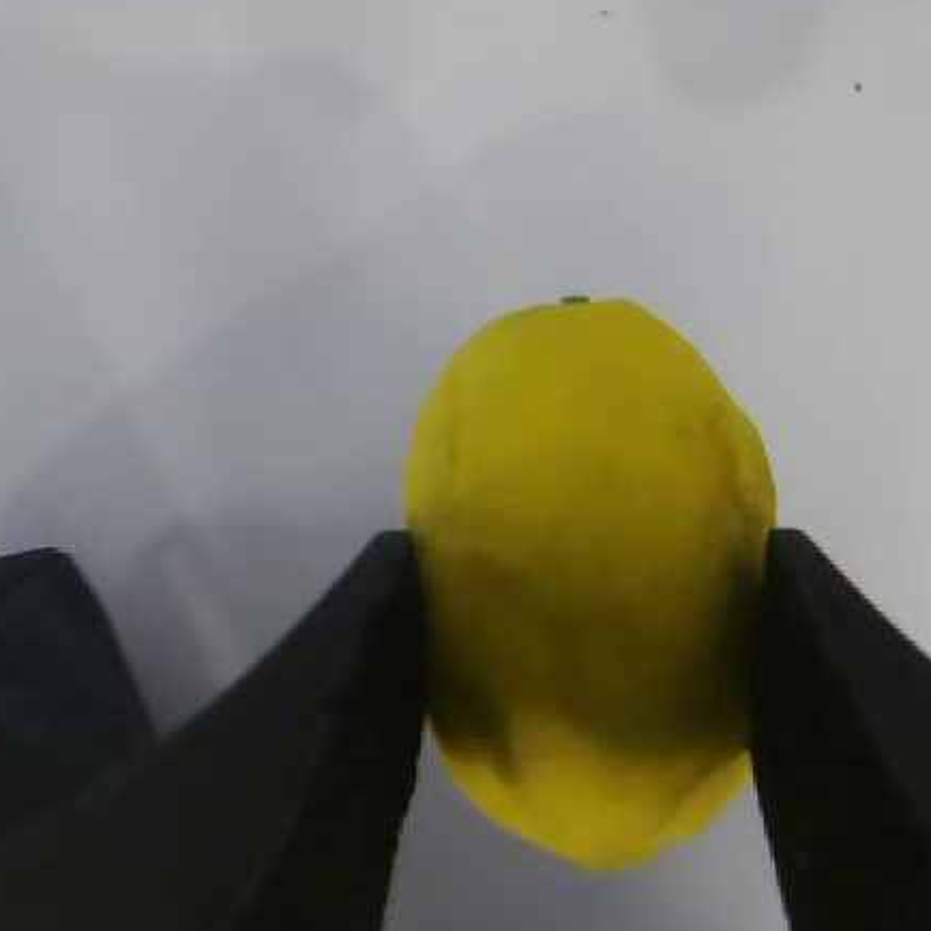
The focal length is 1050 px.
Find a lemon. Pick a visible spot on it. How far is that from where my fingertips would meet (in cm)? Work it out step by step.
Where the fingertips would meet: pixel (584, 603), depth ~ 12.1 cm
Lemon: pixel (593, 496), depth ~ 10.2 cm
Forward = object depth - fingertip depth = 10.2 - 12.1 = -1.9 cm
Right of the fingertips ~ 0.1 cm
Down from the fingertips ~ -1.4 cm
Distance = sqrt(forward**2 + right**2 + down**2) = sqrt((-1.9)**2 + 0.1**2 + (-1.4)**2) = 2.4 cm
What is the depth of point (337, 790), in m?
0.08
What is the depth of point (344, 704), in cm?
8.4
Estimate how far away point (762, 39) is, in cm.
30.1
